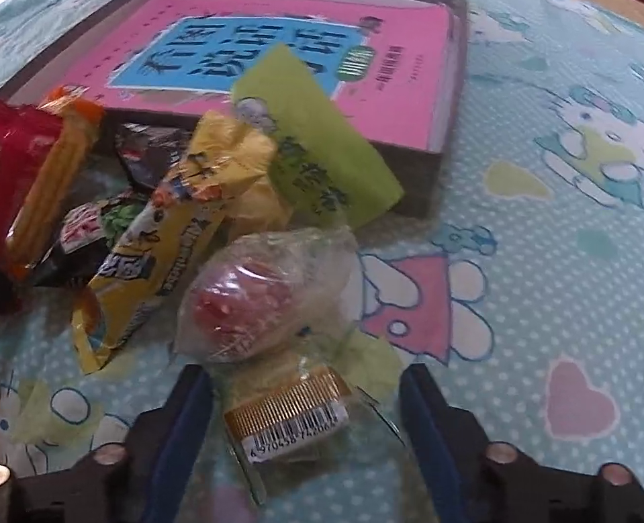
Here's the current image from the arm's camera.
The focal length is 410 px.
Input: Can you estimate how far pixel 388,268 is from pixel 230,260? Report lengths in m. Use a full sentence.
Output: The estimated distance from pixel 388,268 to pixel 230,260 is 0.066 meters.
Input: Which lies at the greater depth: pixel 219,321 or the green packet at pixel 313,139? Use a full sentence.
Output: Measured from the camera, the farther of pixel 219,321 and the green packet at pixel 313,139 is the green packet at pixel 313,139.
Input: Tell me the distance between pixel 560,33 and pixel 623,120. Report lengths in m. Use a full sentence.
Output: In the real scene, pixel 560,33 and pixel 623,120 are separated by 0.128 meters, point to point.
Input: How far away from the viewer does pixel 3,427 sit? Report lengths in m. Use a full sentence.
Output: Pixel 3,427 sits 0.137 meters from the camera.
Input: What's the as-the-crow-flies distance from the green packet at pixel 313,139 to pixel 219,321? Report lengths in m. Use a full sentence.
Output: The vector from the green packet at pixel 313,139 to pixel 219,321 has a length of 0.076 meters.
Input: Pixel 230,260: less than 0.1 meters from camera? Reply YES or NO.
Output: NO
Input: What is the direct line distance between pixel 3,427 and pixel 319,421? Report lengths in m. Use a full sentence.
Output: Going straight from pixel 3,427 to pixel 319,421 covers 0.153 meters.
